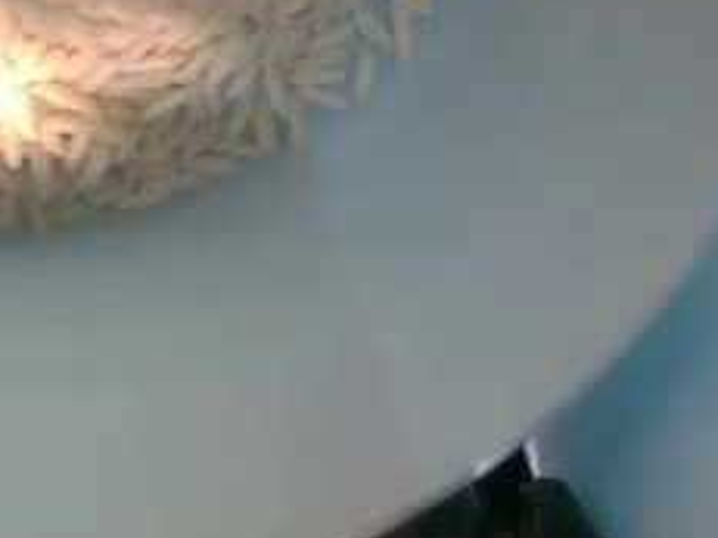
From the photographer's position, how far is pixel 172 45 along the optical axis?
0.354 feet

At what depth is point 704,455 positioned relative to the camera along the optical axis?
0.273 ft

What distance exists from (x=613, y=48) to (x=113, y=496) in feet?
0.207

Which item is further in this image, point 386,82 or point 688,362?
point 386,82

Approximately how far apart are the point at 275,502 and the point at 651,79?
0.170ft

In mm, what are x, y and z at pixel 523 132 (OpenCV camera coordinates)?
(17, -14, 100)

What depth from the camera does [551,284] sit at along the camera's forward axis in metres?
0.094

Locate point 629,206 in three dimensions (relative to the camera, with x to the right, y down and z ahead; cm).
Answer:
(2.5, -0.6, 9.0)

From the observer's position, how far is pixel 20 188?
0.115 meters

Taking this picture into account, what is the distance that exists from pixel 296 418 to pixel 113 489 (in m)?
0.018

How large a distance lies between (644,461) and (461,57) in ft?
0.150

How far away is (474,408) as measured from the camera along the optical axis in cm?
9.3

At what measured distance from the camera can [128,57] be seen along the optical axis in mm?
108

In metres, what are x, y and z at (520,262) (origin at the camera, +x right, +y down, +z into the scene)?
(0.016, -0.001, 0.097)

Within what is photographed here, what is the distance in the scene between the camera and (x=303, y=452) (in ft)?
0.324

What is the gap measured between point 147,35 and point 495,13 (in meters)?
0.036

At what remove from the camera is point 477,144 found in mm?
104

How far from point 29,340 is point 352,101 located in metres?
0.042

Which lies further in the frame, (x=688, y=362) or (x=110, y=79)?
(x=110, y=79)

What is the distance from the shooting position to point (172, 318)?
11.1cm
